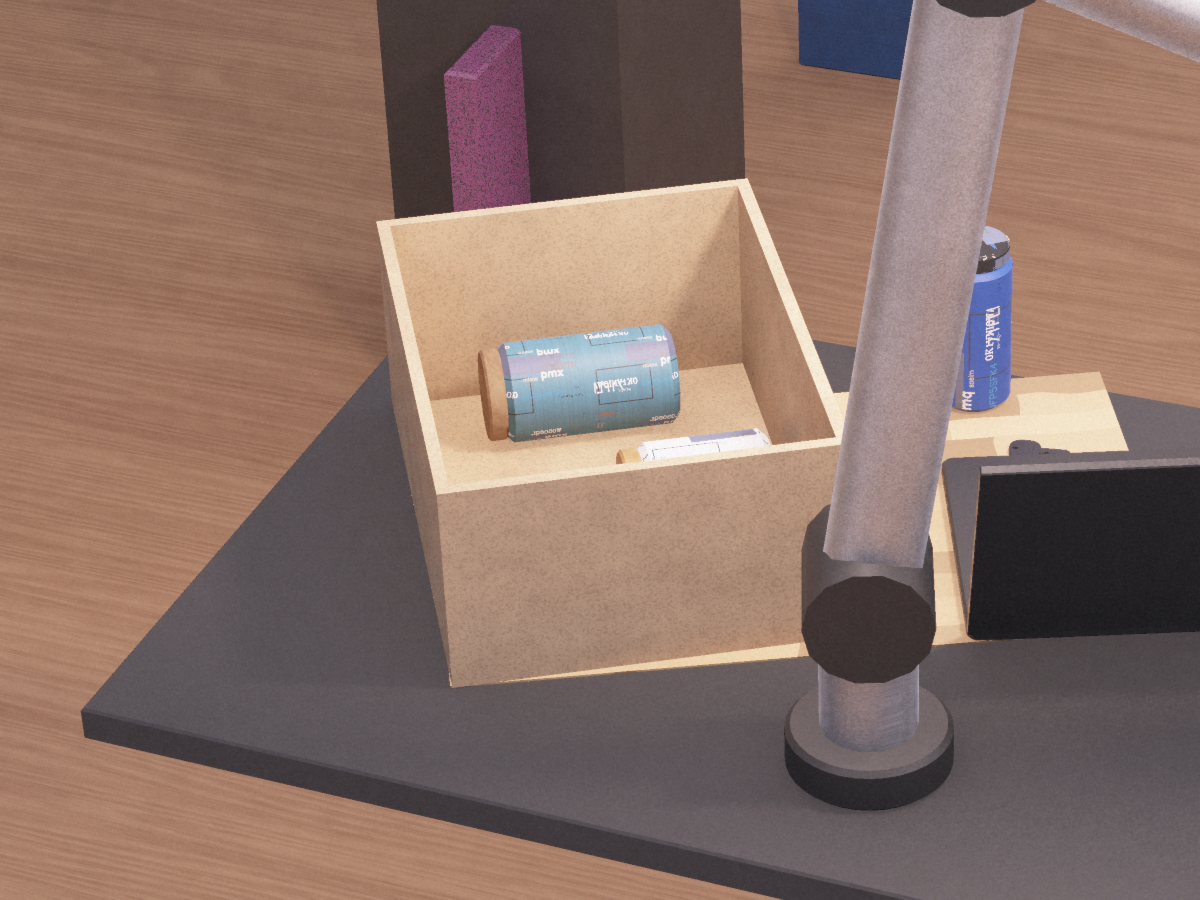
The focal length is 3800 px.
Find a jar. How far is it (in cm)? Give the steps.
Pixel: (579, 384)
Endpoints: (481, 396), (678, 372)
Apparent size = sqrt((678 - 481)**2 + (396 - 372)**2) = 198 px
True size ~ 15.7 cm
Distance = focal length * true size / apparent size = 3800 * 15.7 / 198 = 301.3 cm
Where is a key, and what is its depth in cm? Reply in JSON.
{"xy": [1031, 448], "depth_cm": 300.1}
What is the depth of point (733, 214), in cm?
305.1
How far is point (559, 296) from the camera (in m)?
3.07
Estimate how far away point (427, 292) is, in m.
3.04
